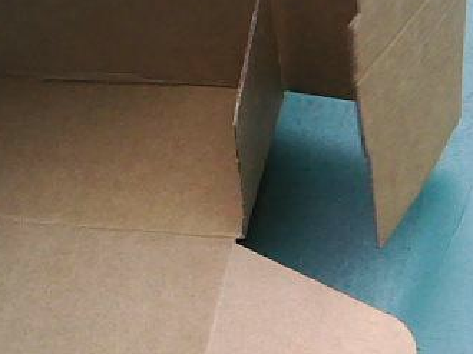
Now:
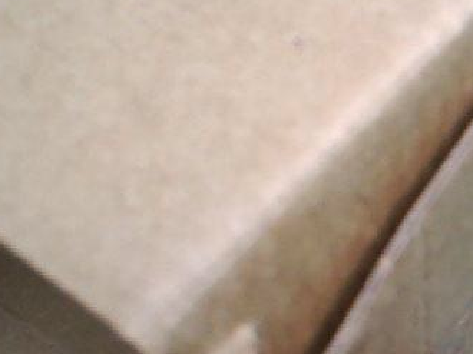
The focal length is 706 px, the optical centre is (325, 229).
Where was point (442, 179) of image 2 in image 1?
out of view
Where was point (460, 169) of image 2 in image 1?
out of view
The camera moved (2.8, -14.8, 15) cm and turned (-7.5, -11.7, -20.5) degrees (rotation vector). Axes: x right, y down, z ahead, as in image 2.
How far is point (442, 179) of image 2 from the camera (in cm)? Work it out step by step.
Match in image 1: out of view, so can't triangulate
Depth by eye ≈ 8.3 cm
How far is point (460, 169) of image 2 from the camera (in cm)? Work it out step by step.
Match in image 1: out of view, so can't triangulate
Depth by eye ≈ 8.5 cm
